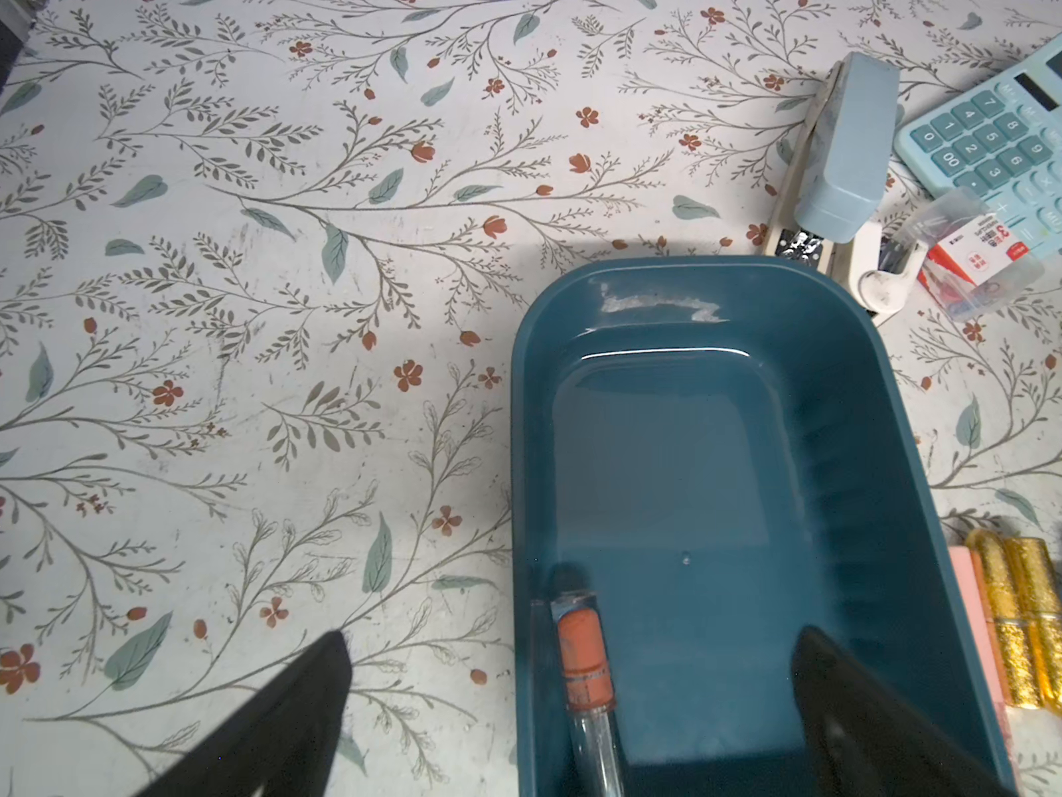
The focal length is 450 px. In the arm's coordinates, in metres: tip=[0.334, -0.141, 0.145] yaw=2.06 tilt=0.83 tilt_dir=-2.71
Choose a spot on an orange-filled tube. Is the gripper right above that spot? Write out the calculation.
Orange-filled tube: pixel (585, 663)
Going straight down, the gripper lands at: (551, 614)
Gap right in the image ≈ 0.014 m
Gap up in the image ≈ -0.018 m
Image right, in the arm's axes = (cos(yaw), sin(yaw)) = (cos(2.06), sin(2.06)) = (-0.470, 0.883)
Image up, in the arm's axes = (-sin(yaw), cos(yaw)) = (-0.883, -0.470)
Move = gap right × image right + gap up × image up = 0.014 × (-0.470, 0.883) + (-0.018) × (-0.883, -0.470) = (0.009, 0.021) m
Target = tip + move = (0.334, -0.141) + (0.009, 0.021) = (0.343, -0.120) m
Length of the move = √(0.009² + 0.021²) = 0.023 m
Lined up (within 0.02 m)? 0.023 ≥ 0.02, so no
